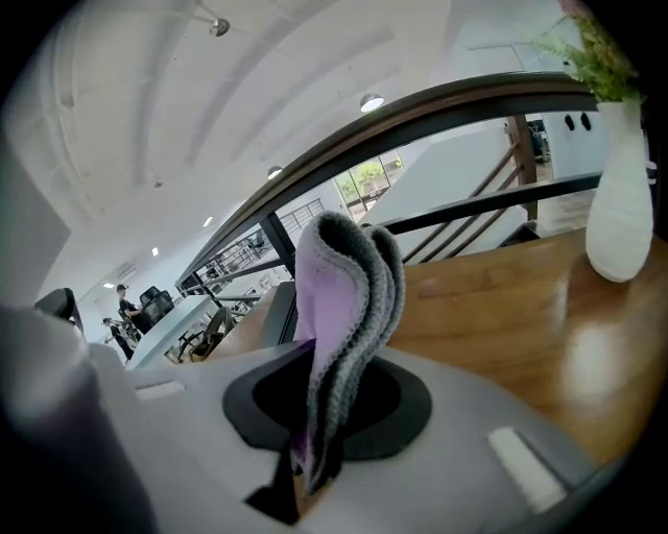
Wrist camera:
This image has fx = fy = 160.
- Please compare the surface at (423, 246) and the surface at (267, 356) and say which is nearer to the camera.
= surface at (267, 356)
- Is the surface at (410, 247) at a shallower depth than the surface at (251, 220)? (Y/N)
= N
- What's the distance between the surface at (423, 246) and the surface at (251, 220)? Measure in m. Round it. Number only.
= 1.8
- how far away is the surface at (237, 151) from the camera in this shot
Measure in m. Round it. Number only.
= 4.1
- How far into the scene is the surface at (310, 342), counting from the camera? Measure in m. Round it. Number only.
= 0.1
